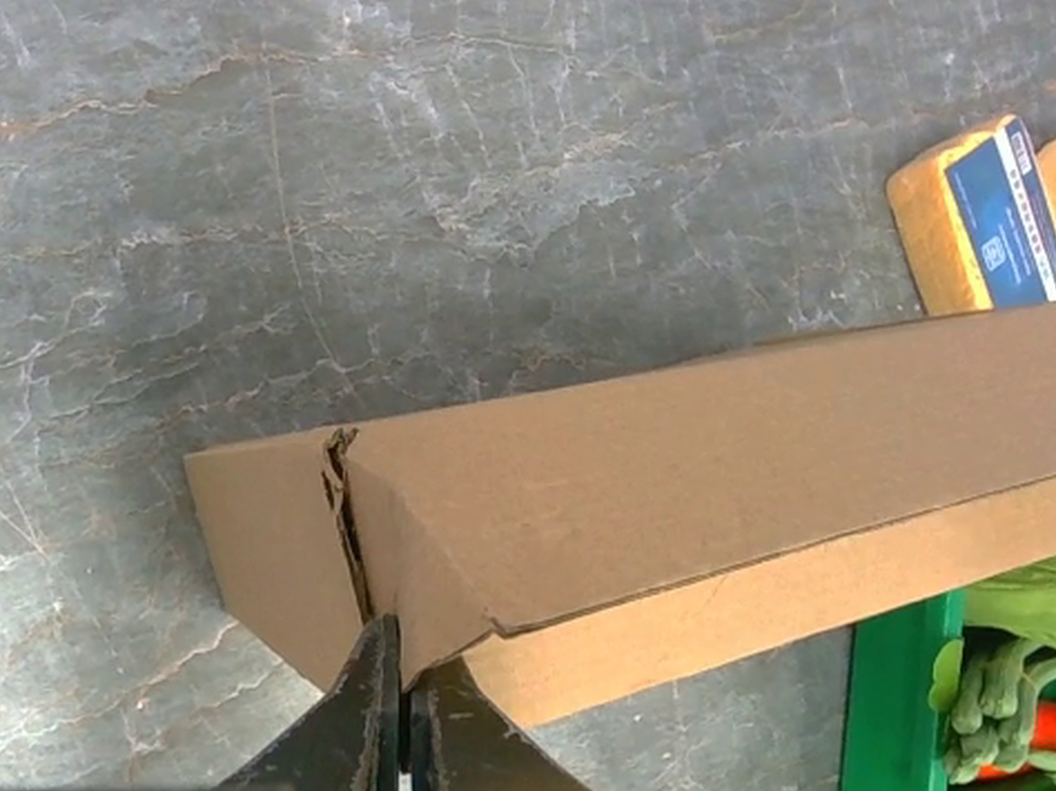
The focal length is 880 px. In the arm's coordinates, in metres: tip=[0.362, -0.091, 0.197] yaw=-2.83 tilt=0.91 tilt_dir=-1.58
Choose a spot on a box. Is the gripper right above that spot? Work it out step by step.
Box: pixel (769, 515)
Where the gripper would land: (323, 611)
Offset right in the picture ≈ 0.049 m
Offset up in the picture ≈ 0.022 m
Picture right, in the arm's axes = (cos(yaw), sin(yaw)) = (cos(-2.83), sin(-2.83)) = (-0.952, -0.307)
Picture up, in the arm's axes = (-sin(yaw), cos(yaw)) = (0.307, -0.952)
Move = offset right * picture right + offset up * picture up = 0.049 * (-0.952, -0.307) + 0.022 * (0.307, -0.952) = (-0.040, -0.036) m
Goal = tip + move = (0.362, -0.091) + (-0.040, -0.036) = (0.322, -0.127) m
Distance to move = sqrt((-0.040)^2 + (-0.036)^2) = 0.054 m
Lined up (within 0.02 m)? 0.054 >= 0.02, so no
